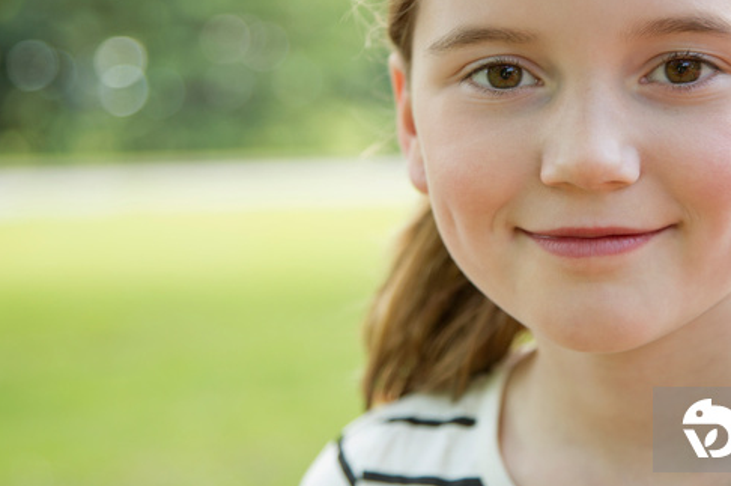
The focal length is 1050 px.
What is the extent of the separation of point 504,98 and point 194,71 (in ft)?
82.8

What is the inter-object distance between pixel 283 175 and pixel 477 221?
18955 millimetres

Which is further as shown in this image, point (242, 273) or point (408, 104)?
point (242, 273)

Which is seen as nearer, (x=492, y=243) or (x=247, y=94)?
(x=492, y=243)

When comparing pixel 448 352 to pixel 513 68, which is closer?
pixel 513 68

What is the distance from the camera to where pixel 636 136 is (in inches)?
53.2

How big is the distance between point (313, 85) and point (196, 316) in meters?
19.3

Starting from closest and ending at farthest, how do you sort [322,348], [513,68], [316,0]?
[513,68] < [322,348] < [316,0]

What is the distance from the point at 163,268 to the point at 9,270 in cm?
152

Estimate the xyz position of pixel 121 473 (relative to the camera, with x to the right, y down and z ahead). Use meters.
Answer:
(-1.16, 1.09, 5.09)

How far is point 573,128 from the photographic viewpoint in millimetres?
1352

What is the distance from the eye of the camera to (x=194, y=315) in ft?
26.9

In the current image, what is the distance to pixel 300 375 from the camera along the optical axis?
6375 millimetres

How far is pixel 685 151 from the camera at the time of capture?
1352mm

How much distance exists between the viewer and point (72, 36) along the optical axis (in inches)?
1011

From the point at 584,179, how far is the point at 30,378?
5.86m

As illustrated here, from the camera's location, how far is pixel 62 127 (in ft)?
82.6

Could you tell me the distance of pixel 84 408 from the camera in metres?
6.08

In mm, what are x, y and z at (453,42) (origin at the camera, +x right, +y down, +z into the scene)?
(127, -289, 1507)

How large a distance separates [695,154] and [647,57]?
142 mm

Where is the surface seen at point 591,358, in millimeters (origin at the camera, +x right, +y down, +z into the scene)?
(358, 183, 1656)

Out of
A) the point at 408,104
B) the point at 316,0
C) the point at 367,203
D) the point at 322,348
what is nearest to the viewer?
the point at 408,104

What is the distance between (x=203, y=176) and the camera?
2059 cm
